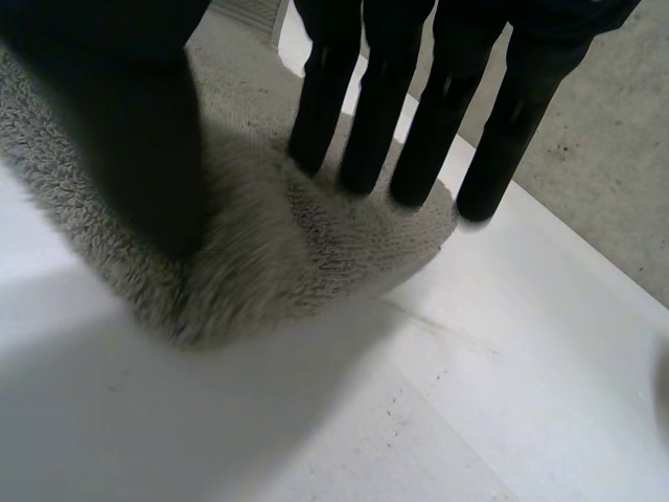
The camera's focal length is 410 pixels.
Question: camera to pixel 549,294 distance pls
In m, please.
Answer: About 0.323 meters.

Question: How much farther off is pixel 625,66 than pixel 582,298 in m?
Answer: About 0.163 meters.

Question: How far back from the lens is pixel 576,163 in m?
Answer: About 0.580 meters.

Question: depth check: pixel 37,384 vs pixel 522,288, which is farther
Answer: Pixel 522,288.

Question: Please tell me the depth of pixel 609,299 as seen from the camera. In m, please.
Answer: About 0.416 meters.

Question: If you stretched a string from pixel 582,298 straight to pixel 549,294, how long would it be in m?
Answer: About 0.066 meters.

